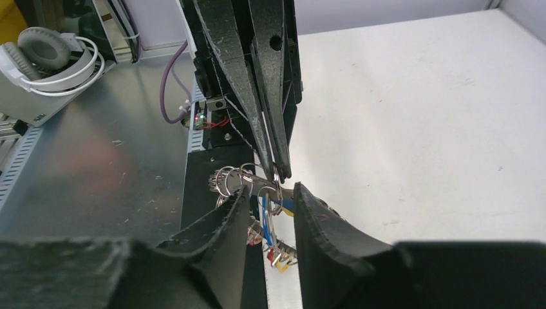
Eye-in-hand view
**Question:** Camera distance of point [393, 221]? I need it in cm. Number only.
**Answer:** 41.8

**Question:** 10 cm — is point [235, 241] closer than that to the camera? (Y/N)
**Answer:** Y

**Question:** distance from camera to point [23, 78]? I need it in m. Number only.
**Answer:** 0.615

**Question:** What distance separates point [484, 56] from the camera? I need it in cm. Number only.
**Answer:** 64.0

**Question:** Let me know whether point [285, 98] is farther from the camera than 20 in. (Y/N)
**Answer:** N

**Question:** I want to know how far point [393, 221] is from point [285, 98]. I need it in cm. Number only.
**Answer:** 31.5

